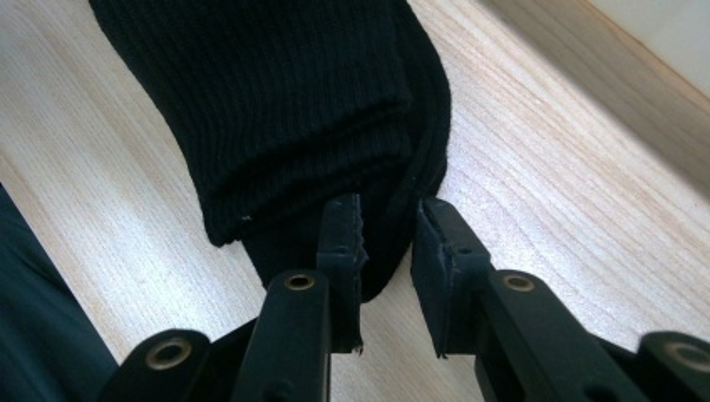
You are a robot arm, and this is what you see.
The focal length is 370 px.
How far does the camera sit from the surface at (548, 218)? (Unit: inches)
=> 4.7in
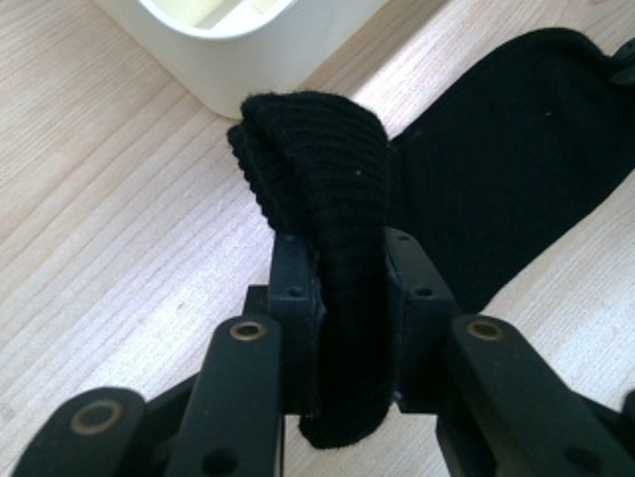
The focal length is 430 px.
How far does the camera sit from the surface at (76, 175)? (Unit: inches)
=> 7.8in
